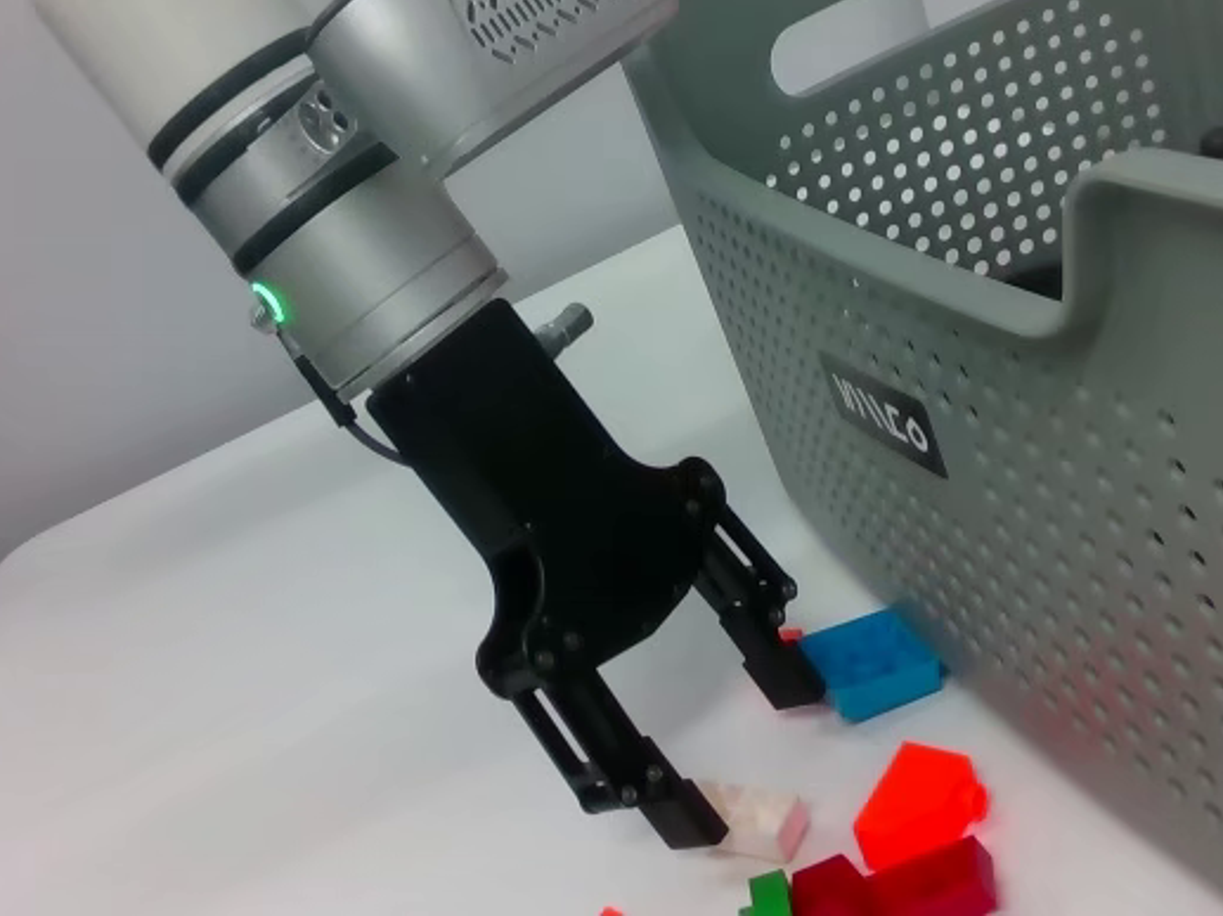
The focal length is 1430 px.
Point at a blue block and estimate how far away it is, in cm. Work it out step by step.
Position in the image: (874, 661)
Endpoints: (826, 682), (920, 644)
Size in pixels = sqrt((920 - 826)**2 + (682 - 644)**2) = 101 px
Actual size ~ 2.8 cm
Distance from the camera = focal length * actual size / size in pixels = 1430 * 2.8 / 101 = 39.6 cm
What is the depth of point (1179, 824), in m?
0.306
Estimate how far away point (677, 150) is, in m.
0.394
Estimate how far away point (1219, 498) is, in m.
0.229
